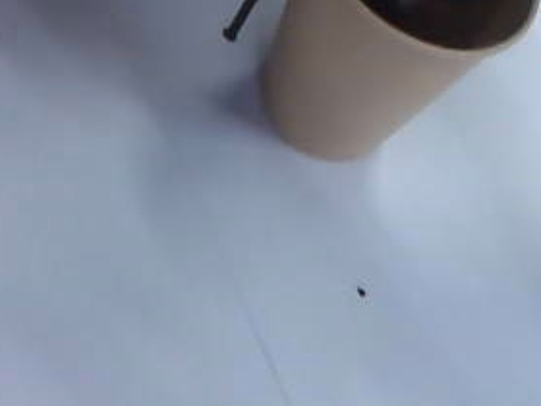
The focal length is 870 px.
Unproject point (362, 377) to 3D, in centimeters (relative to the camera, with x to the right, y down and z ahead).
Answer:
(3.1, 5.9, 29.7)

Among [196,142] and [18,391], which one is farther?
[196,142]

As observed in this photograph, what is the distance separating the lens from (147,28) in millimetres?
327

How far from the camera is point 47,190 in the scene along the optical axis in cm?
29.2

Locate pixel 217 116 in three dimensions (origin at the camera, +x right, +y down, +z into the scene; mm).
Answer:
(-19, -31, 321)

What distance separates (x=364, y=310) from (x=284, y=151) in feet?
0.213

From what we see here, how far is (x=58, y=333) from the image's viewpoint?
0.276 metres

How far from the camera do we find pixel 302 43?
27.6cm

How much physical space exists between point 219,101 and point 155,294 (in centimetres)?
7.7

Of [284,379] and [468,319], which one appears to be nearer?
[284,379]

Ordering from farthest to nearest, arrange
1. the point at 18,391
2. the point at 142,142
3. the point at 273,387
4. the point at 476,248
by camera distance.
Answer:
the point at 476,248
the point at 142,142
the point at 273,387
the point at 18,391

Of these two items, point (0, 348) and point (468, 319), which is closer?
point (0, 348)

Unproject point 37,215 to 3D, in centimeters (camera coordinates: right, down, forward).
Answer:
(-7.1, 0.4, 28.8)

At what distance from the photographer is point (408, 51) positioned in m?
0.243

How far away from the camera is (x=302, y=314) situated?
300 millimetres

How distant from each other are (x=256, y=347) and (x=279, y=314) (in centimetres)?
1.4

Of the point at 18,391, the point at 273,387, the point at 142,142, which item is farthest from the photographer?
the point at 142,142

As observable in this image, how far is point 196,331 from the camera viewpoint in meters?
0.287

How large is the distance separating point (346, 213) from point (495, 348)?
0.244 feet

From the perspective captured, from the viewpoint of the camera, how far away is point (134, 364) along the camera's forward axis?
0.278 m

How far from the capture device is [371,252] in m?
0.317

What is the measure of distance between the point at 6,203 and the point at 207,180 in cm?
6.3

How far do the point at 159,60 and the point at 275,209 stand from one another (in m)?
0.068
